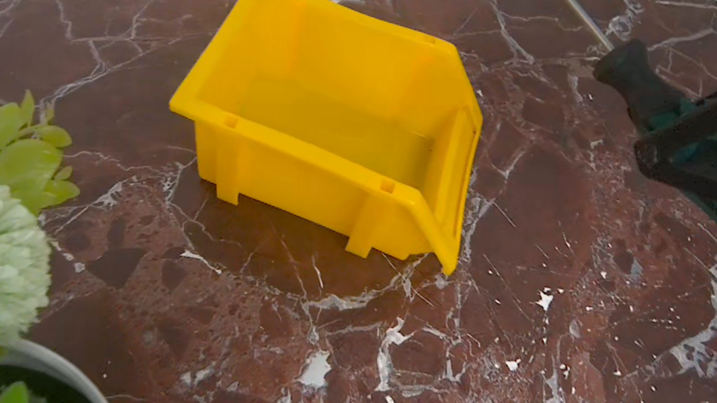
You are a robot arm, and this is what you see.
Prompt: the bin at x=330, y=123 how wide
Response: Best guess: 128 mm.

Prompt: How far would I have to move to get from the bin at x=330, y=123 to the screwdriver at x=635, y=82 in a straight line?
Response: I get 201 mm.

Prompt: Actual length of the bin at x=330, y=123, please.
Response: 185 mm, roughly.

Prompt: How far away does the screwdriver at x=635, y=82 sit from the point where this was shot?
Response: 216 mm or so.

